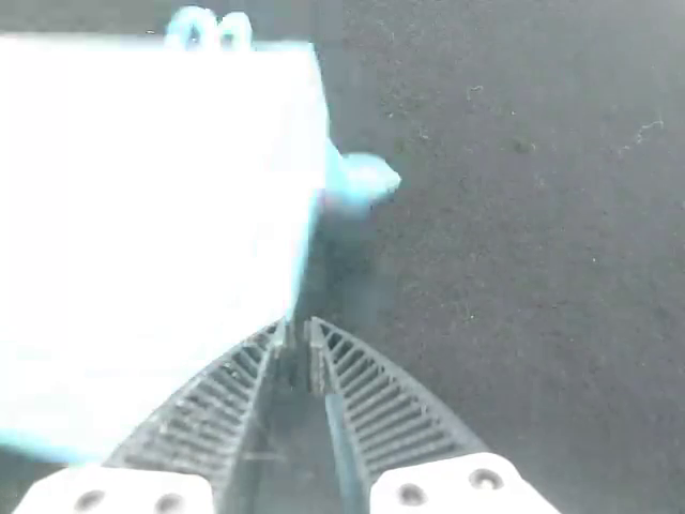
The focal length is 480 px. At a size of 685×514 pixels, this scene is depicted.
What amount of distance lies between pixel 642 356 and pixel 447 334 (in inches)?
3.41

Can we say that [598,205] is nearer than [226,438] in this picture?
No

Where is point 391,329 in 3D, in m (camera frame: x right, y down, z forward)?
(0.023, 0.032, 0.200)

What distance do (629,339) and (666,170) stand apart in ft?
0.335

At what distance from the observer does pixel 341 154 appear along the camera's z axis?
0.234m

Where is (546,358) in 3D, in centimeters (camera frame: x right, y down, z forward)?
(8.8, 4.5, 20.4)

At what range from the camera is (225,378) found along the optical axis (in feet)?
0.339

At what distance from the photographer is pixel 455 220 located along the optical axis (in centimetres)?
22.6

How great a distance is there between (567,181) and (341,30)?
0.144 m

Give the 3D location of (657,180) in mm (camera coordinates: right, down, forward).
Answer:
(166, -37, 252)

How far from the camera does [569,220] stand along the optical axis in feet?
0.769

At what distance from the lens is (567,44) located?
11.27 inches

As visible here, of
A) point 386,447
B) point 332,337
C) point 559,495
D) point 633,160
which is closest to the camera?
point 386,447

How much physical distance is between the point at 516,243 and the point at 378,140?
0.082 m

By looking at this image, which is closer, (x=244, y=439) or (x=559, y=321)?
(x=244, y=439)

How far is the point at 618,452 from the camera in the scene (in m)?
0.192

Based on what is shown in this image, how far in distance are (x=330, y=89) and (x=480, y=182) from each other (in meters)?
0.090

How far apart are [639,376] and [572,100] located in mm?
149

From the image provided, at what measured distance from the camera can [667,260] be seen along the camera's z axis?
232mm

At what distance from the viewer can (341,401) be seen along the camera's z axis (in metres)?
0.100

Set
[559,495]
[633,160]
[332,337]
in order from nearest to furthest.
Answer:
1. [332,337]
2. [559,495]
3. [633,160]

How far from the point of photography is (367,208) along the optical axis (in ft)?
0.734
